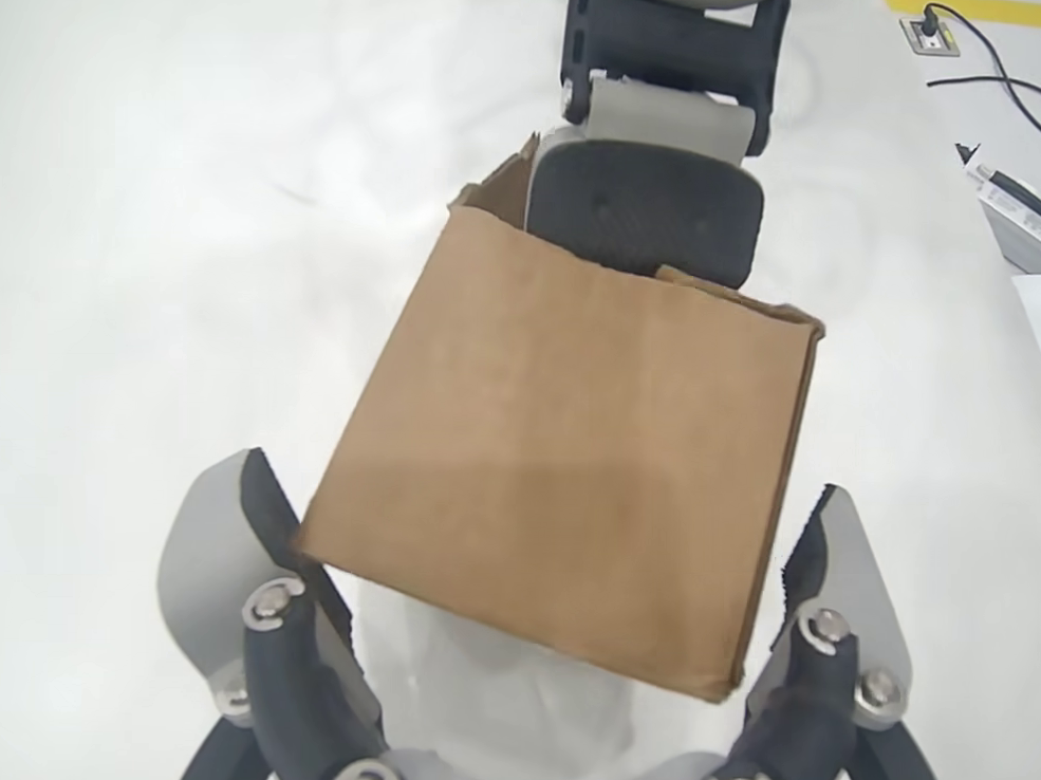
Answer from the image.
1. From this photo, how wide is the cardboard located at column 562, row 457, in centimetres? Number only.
8.6
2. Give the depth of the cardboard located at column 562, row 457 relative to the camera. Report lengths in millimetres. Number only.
100
